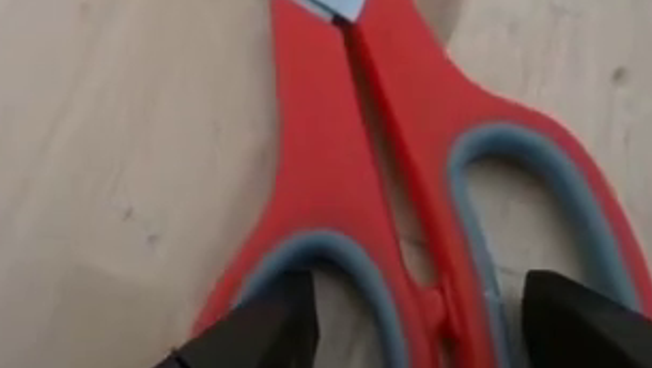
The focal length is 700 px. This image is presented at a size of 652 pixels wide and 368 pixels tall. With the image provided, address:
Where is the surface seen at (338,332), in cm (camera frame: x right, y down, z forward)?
(0.2, 2.0, 9.4)

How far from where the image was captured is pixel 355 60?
0.335ft

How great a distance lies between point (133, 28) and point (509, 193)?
0.062 metres

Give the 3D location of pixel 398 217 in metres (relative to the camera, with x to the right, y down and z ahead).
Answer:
(0.010, 0.005, 0.098)

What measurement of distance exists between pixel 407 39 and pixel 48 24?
5.5 centimetres

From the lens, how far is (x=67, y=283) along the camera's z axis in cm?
9.6

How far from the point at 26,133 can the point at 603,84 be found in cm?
8.7

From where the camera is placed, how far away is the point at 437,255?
0.094 metres

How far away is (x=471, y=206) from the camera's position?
9.5 cm

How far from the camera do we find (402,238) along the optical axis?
97 millimetres

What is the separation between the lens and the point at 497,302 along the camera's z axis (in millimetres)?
92

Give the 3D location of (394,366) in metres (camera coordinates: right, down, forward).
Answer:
(0.009, 0.024, 0.089)

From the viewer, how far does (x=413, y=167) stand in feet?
0.309

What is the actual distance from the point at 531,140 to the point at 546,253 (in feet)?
0.054

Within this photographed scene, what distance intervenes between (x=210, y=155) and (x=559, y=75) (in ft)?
0.179

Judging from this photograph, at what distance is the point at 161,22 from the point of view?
0.107 metres

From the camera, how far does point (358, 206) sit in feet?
0.306
